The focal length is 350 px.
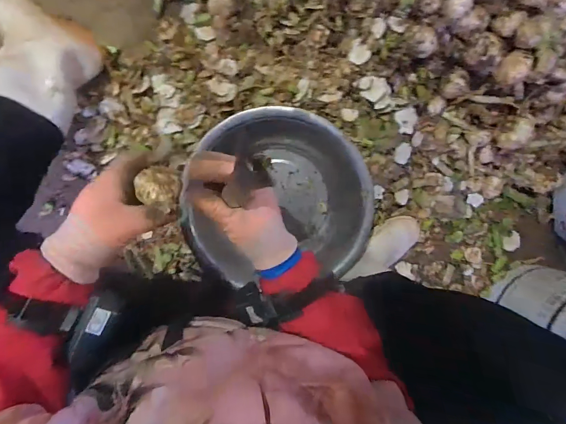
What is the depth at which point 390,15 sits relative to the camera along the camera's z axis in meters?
0.57

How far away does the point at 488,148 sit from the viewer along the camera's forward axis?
651 mm

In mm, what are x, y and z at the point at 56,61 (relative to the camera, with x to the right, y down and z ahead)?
(-352, -233, 537)

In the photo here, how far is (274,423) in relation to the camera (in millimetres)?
230

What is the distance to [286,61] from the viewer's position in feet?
2.10

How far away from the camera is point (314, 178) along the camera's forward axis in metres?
0.65

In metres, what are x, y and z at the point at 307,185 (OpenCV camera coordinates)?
(0.047, -0.051, 0.651)

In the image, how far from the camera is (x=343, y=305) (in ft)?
1.28

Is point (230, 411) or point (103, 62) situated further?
point (103, 62)

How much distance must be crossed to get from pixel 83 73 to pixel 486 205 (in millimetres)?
814

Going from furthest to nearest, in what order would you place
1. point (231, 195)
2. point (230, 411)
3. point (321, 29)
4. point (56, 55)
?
point (321, 29), point (56, 55), point (231, 195), point (230, 411)

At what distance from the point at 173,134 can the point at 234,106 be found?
4.78 inches

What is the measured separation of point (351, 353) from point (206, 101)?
1.566 ft

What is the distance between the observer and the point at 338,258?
62.4 centimetres

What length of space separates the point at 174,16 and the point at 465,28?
0.50 m

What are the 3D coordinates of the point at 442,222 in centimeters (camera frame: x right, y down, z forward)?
(34.2, 2.3, 73.9)

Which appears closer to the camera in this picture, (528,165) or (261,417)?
(261,417)

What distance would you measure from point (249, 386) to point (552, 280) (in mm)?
720

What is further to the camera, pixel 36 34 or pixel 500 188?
pixel 500 188

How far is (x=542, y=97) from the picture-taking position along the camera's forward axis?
1.934ft

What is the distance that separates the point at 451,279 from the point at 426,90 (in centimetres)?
41.5

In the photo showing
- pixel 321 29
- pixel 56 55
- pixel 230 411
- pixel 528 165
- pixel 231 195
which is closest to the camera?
pixel 230 411

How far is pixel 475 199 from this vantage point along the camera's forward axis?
27.89 inches
